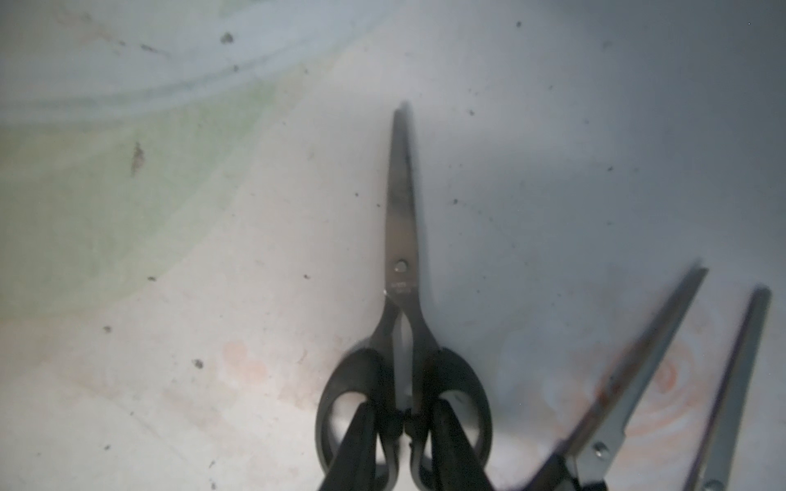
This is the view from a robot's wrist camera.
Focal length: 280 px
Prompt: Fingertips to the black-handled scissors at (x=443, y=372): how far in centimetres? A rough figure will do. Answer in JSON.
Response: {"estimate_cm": 2}

